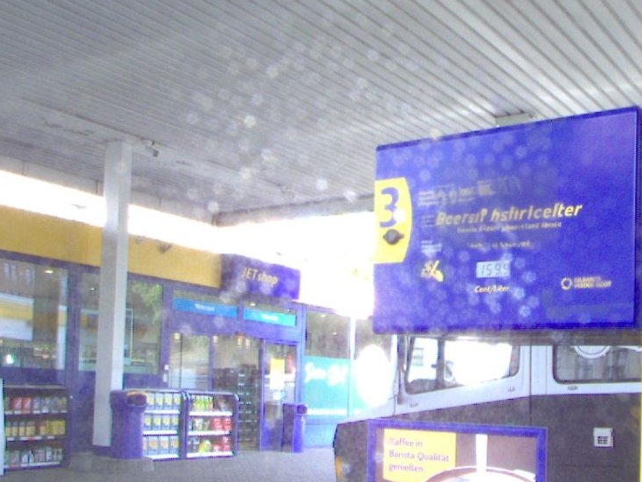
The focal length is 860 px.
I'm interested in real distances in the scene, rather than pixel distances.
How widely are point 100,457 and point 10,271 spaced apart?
12.9ft

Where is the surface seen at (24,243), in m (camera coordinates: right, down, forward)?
(-4.16, 0.07, 12.32)

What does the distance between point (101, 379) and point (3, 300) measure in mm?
6305

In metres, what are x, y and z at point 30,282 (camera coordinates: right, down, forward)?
(-5.23, 0.76, 15.72)

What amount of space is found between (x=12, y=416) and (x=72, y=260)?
2397 mm

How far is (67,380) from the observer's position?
12801mm

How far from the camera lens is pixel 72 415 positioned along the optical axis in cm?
1212

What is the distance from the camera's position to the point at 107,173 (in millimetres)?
12916

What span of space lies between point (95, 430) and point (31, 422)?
3.64ft

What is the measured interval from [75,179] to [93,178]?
1.05 ft

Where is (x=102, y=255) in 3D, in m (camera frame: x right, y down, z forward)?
(-3.34, 0.26, 13.37)

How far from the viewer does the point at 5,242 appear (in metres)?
12.1

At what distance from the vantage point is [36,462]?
1165 cm

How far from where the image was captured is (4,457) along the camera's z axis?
10.8 metres

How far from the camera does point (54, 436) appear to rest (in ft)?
39.1

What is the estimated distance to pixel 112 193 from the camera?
42.3 feet

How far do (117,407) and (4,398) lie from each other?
1.62m

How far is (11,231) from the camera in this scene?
1217cm
